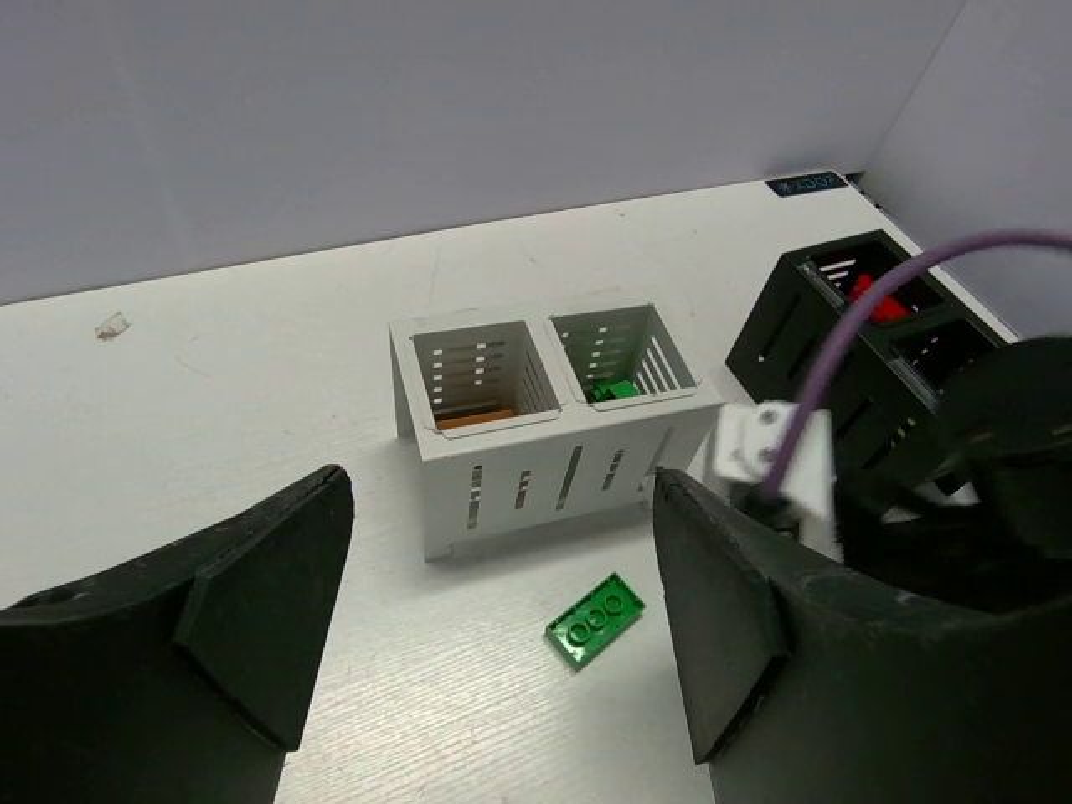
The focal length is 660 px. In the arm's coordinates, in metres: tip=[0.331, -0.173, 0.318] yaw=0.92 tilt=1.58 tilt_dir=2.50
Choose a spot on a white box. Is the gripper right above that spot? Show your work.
White box: at (572, 456)
Spot straight below the gripper: (448, 765)
Offset right in the picture ≈ 0.059 m
Offset up in the picture ≈ 0.150 m
Picture right, in the arm's axes = (cos(yaw), sin(yaw)) = (cos(0.92), sin(0.92)) = (0.606, 0.796)
Picture up, in the arm's axes = (-sin(yaw), cos(yaw)) = (-0.796, 0.606)
Move = offset right * picture right + offset up * picture up = 0.059 * (0.606, 0.796) + 0.150 * (-0.796, 0.606) = (-0.084, 0.138) m
Goal = tip + move = (0.331, -0.173) + (-0.084, 0.138) = (0.247, -0.035) m
Distance to move = sqrt((-0.084)^2 + 0.138^2) = 0.162 m
Lined up (within 0.02 m)? 0.162 >= 0.02, so no
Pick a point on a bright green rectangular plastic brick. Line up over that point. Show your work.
Bright green rectangular plastic brick: at (608, 610)
Spot straight below the gripper: (448, 765)
Offset right in the picture ≈ 0.100 m
Offset up in the picture ≈ 0.095 m
Picture right, in the arm's axes = (cos(yaw), sin(yaw)) = (cos(0.92), sin(0.92)) = (0.606, 0.796)
Picture up, in the arm's axes = (-sin(yaw), cos(yaw)) = (-0.796, 0.606)
Move = offset right * picture right + offset up * picture up = 0.100 * (0.606, 0.796) + 0.095 * (-0.796, 0.606) = (-0.015, 0.137) m
Goal = tip + move = (0.331, -0.173) + (-0.015, 0.137) = (0.316, -0.036) m
Distance to move = sqrt((-0.015)^2 + 0.137^2) = 0.138 m
Lined up before moving (within 0.02 m)? 0.138 >= 0.02, so no
